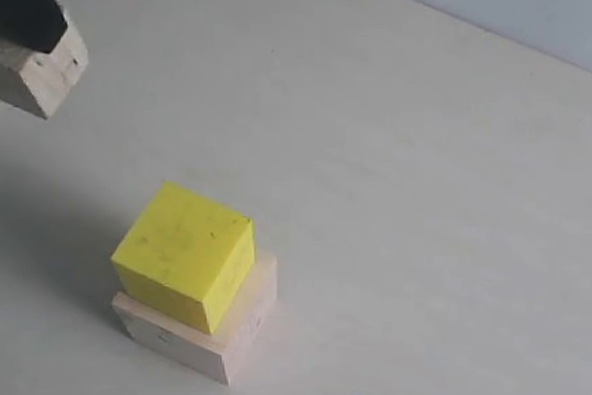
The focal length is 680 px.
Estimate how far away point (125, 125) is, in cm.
59.8
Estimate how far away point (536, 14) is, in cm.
63.7
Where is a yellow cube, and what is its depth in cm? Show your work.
Pixel: (186, 258)
Edges: (131, 228), (241, 283)
Size in pixels = sqrt((241 - 131)**2 + (283 - 228)**2) = 123 px
True size ~ 7.7 cm
Depth = focal length * true size / size in pixels = 680 * 7.7 / 123 = 42.6 cm
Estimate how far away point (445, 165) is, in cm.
60.3
